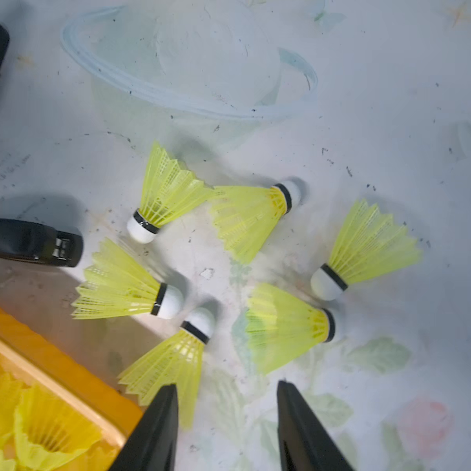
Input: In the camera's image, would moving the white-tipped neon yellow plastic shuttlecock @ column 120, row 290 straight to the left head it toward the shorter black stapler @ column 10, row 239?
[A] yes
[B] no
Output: [A] yes
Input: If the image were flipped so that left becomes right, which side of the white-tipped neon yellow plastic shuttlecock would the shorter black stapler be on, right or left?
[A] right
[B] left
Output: [A] right
